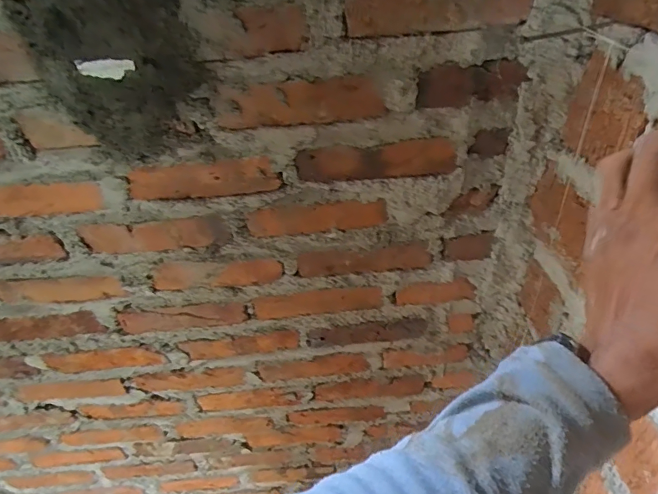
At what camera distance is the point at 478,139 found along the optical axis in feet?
1.86

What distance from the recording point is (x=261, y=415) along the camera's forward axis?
2.981ft

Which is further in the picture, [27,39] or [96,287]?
[96,287]

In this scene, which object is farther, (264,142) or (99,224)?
(99,224)

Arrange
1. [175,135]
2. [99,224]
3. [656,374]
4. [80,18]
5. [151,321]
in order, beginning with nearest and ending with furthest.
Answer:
[656,374], [80,18], [175,135], [99,224], [151,321]

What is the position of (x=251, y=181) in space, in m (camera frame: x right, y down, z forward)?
(-0.100, -0.084, 0.571)

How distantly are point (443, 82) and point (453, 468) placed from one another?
0.43m

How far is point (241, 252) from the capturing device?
64.0 centimetres

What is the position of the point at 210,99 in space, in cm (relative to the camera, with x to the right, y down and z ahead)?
(-13.6, -16.9, 51.0)

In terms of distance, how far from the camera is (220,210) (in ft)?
1.97

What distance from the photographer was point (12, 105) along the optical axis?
1.677 feet

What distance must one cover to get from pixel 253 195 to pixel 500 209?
338 mm

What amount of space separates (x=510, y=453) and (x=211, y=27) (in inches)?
18.36

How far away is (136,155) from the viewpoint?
0.54 meters

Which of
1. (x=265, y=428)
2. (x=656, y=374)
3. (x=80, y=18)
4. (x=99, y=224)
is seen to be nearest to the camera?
(x=656, y=374)

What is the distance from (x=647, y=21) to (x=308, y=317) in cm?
56.0

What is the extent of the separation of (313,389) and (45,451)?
0.60 metres

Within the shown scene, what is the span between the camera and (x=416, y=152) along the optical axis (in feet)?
1.86

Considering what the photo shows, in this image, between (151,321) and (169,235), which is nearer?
(169,235)

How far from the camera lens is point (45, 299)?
2.219ft

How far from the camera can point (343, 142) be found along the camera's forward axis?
1.794 feet

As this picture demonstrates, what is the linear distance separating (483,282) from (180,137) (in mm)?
496

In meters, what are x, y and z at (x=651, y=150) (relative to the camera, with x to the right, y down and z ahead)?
(0.175, -0.052, 0.241)
